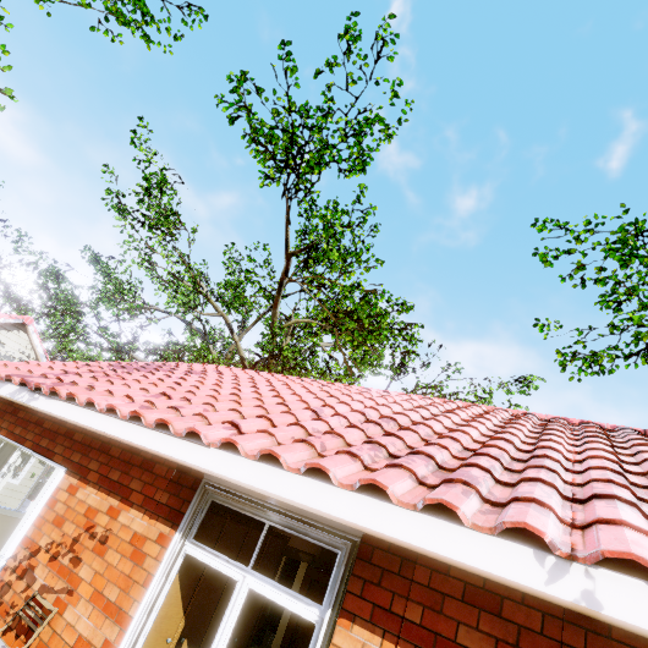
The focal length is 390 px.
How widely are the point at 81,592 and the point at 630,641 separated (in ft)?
16.4

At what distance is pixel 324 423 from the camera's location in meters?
4.82

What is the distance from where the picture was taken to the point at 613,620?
2.08 meters

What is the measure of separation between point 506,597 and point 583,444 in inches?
125

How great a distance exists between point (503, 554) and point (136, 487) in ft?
13.8

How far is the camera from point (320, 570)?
6.79m

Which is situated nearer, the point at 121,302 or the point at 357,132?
the point at 357,132

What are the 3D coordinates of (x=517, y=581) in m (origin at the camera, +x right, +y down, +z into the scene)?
(1.13, 1.50, 2.19)

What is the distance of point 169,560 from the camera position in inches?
154

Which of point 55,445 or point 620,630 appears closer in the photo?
point 620,630

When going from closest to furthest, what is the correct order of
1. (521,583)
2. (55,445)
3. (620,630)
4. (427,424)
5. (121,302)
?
(521,583) < (620,630) < (427,424) < (55,445) < (121,302)

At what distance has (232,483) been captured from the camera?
413cm

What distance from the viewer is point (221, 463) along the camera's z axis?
3609 millimetres

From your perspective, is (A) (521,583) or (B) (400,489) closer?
(A) (521,583)

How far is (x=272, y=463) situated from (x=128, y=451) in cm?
279

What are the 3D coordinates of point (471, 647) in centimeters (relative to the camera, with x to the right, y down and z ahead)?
(101, 222, 256)

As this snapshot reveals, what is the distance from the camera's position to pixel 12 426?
681 cm

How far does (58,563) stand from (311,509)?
3.59 meters

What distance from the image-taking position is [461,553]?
2390 mm

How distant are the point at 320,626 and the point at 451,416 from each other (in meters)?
3.77

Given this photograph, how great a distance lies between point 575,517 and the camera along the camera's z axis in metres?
2.64

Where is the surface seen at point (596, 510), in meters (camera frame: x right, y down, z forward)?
(1.89, 1.30, 2.63)

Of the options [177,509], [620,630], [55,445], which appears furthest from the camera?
[55,445]
